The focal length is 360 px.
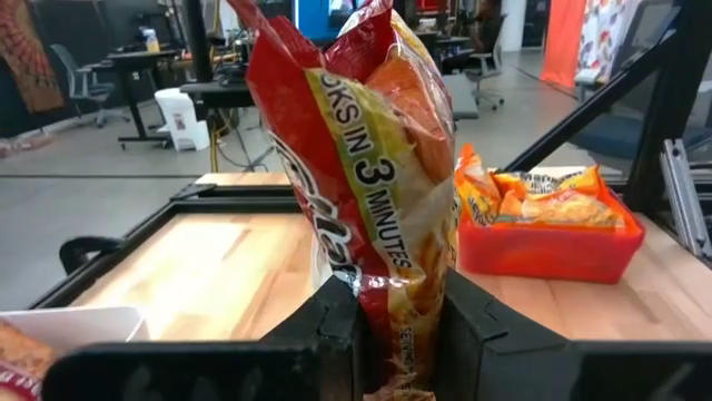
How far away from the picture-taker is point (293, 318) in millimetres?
66

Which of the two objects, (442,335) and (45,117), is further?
(45,117)

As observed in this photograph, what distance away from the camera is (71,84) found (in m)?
4.749

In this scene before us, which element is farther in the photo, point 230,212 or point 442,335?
point 230,212

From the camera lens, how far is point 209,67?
1012 mm

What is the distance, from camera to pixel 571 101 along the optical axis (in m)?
4.367

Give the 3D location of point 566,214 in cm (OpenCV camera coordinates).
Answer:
(21.9, 1.1, 37.7)

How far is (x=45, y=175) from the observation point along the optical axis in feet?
11.506

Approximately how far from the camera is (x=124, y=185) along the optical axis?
3.143 meters

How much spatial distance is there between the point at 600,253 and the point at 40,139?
6.226 metres

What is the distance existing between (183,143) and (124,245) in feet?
12.534

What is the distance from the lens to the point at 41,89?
4.555 metres

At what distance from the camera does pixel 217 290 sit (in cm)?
42.1

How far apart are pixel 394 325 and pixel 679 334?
384 mm

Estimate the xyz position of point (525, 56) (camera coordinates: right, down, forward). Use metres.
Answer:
(2.492, -2.206, 5.350)

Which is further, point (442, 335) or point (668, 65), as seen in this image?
point (668, 65)

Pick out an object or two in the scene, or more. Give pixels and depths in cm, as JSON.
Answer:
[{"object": "red packet", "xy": [396, 323], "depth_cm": 7.2}]

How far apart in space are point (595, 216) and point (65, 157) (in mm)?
5099
